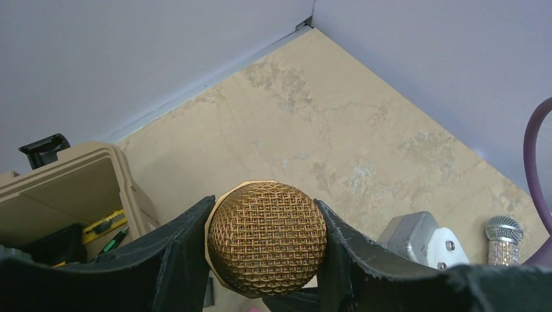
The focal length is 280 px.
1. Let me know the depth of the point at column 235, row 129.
57.9 cm or so.
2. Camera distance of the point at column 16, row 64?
It's about 37.6 cm away.
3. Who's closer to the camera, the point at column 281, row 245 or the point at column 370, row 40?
The point at column 281, row 245 is in front.
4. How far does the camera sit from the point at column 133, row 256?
Depth: 7.3 cm.
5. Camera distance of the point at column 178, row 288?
It's roughly 8.9 cm from the lens.
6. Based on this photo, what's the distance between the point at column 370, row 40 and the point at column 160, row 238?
It comes to 69.5 cm.
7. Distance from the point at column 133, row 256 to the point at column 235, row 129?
Roughly 51.6 cm in a straight line.
